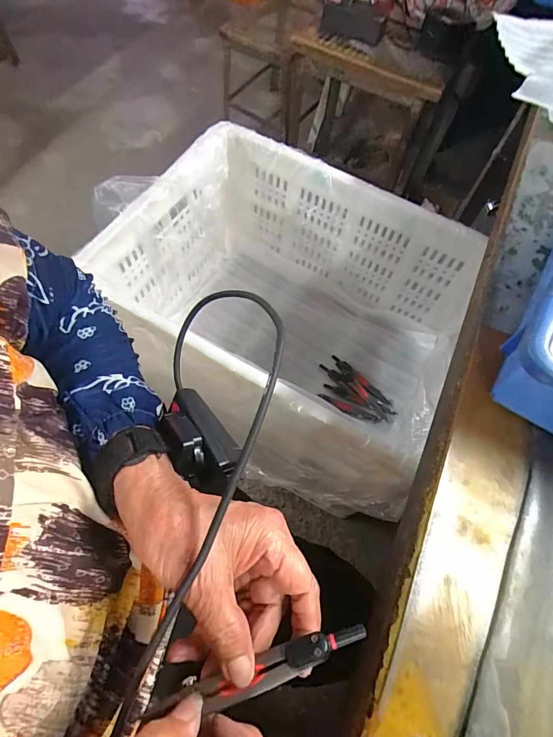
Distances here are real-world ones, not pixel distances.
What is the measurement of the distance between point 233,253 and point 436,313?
1.289 feet

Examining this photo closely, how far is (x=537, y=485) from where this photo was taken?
0.878ft

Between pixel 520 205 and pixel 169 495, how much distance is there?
0.41 meters

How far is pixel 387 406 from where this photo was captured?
0.66m

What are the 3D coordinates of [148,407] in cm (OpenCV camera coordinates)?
(-9.1, 2.8, 28.1)

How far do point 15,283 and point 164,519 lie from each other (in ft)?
0.54

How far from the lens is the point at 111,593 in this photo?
26.9 centimetres

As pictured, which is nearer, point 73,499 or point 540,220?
point 73,499

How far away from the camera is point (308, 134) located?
131.6 centimetres

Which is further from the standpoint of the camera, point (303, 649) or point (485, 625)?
point (485, 625)

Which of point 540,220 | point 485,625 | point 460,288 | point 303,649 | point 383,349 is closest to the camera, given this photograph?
point 303,649

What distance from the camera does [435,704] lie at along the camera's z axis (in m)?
0.21

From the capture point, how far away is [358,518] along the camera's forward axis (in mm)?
855

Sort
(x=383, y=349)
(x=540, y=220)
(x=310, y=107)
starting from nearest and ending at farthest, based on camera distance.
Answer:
(x=540, y=220) → (x=383, y=349) → (x=310, y=107)

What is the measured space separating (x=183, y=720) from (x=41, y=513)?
0.13 metres

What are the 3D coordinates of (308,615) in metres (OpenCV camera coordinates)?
(0.018, 0.138, 0.220)

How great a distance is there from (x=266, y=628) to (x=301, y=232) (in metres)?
0.58

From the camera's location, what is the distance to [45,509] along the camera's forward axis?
220 millimetres

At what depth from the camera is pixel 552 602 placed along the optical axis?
0.24 m

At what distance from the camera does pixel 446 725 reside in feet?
0.69

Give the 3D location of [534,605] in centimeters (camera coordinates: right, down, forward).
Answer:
(15.6, 14.3, 23.7)

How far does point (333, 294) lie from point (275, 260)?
128mm

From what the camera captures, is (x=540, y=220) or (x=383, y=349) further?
(x=383, y=349)
